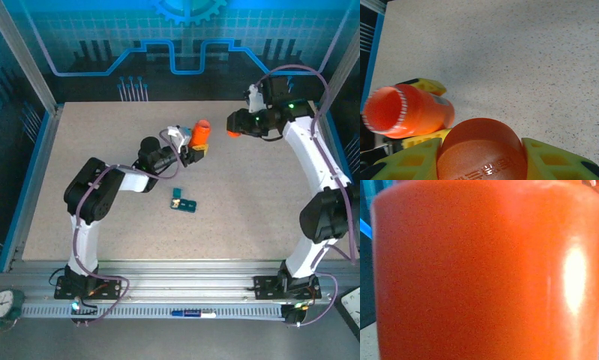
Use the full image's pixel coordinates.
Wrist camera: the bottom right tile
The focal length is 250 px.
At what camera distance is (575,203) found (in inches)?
1.85

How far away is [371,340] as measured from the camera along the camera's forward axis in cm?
42.8

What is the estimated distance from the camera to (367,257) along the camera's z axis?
1.518 ft

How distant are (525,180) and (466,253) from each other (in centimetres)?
1.6

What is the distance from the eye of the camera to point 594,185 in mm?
112

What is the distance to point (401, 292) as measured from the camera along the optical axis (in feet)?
0.159

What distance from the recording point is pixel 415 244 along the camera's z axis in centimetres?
4.6

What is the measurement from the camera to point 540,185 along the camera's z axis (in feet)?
0.148

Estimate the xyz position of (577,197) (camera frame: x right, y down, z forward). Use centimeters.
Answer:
(1.8, -1.3, 4.7)

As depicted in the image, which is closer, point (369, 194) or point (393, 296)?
point (393, 296)

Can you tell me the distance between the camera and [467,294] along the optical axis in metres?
0.044

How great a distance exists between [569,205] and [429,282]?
0.097ft

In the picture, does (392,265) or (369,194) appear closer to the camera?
(392,265)

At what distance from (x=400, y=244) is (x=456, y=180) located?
16mm

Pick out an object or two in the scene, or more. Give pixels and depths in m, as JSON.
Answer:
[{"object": "bottle", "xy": [484, 304], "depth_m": 0.044}]

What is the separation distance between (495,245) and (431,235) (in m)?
0.012

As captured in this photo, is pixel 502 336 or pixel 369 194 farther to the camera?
pixel 369 194

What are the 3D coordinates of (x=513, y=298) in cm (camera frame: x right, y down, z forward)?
(0.6, 0.5, 4.4)
